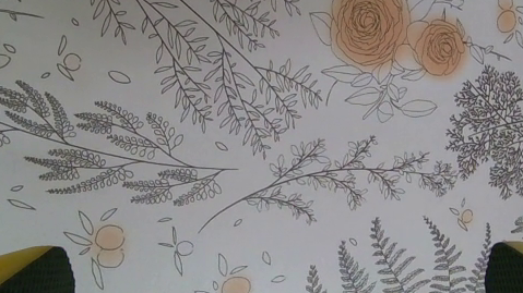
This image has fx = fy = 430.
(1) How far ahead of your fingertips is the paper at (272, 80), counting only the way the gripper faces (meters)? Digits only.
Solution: 0.094
